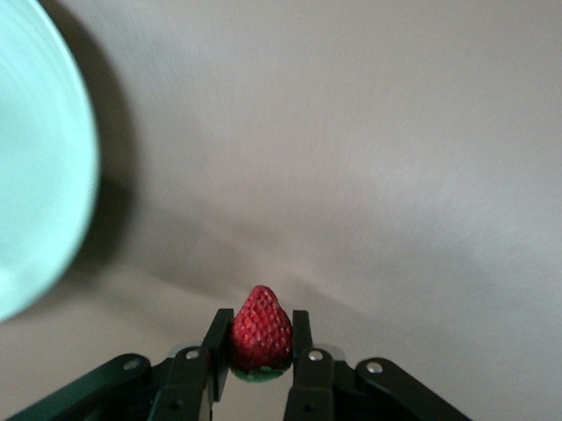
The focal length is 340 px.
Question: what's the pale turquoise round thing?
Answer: It looks like a plate or shallow dish, only partly in view.

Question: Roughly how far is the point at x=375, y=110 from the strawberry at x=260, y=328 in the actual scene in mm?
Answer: Just about 124 mm.

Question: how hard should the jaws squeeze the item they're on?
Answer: Very lightly, it bruises easily

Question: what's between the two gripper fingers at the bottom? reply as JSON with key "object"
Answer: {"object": "strawberry"}

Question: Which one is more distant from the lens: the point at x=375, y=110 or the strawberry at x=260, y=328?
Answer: The point at x=375, y=110 lies farther out.

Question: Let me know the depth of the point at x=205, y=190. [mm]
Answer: That's 187 mm.

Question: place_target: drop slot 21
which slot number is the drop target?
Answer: Slot 21

